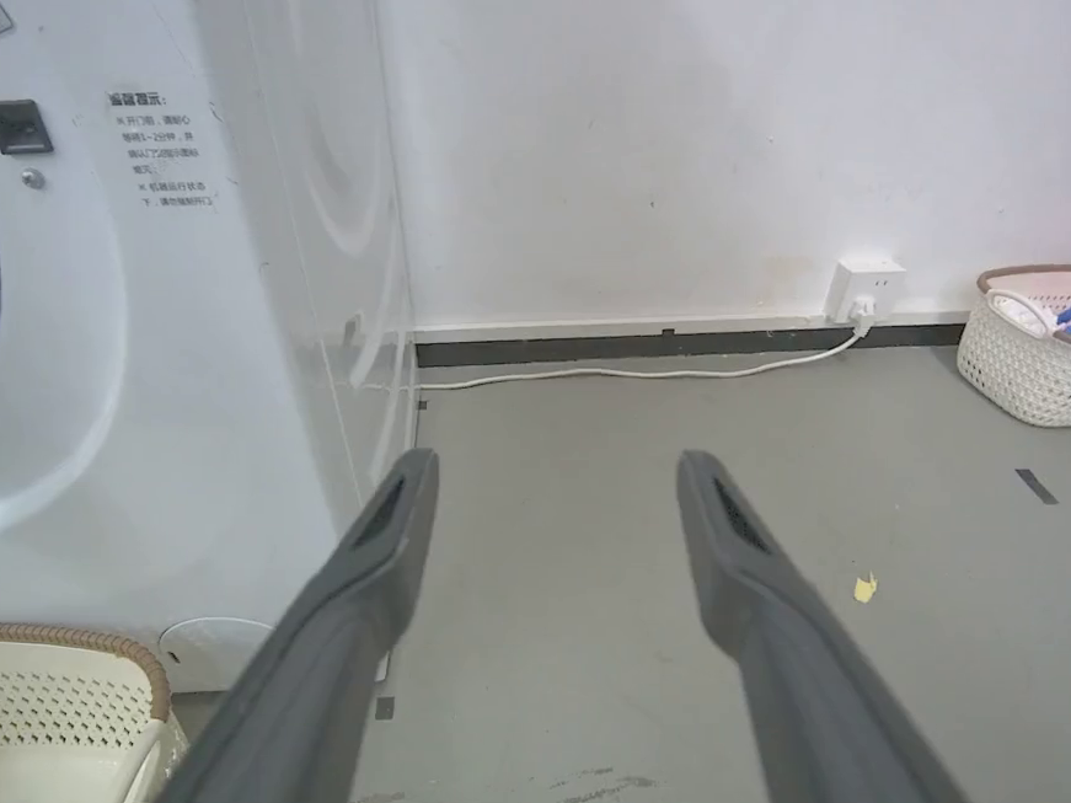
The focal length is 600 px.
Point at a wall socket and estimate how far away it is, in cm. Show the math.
Location: (872, 279)
Edges: (829, 291), (904, 291)
Size in the image = 904 − 829 = 75 px
Physical size ≈ 11.3 cm
Depth = focal length × physical size ÷ size in the image = 600 × 11.3 ÷ 75 = 90.4 cm
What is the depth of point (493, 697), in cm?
55.1
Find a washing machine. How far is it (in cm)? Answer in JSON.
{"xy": [85, 368], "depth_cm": 32.5}
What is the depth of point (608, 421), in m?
0.856
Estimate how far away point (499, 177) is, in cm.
78.7
